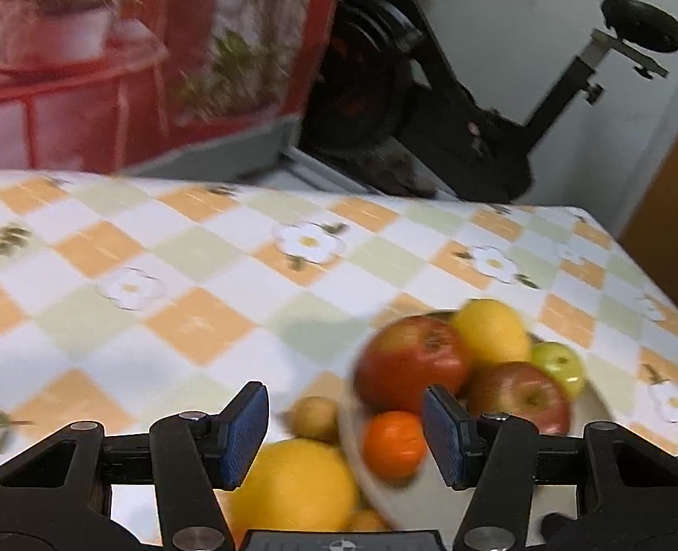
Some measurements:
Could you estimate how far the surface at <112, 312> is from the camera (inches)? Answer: About 11.9 inches.
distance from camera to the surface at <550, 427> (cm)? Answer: About 23.9 centimeters.
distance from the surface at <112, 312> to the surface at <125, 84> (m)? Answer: About 0.662 meters.
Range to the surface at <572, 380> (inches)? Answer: About 11.8 inches.
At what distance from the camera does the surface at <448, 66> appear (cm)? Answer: About 116.4 centimeters.
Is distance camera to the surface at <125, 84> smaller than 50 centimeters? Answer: No.
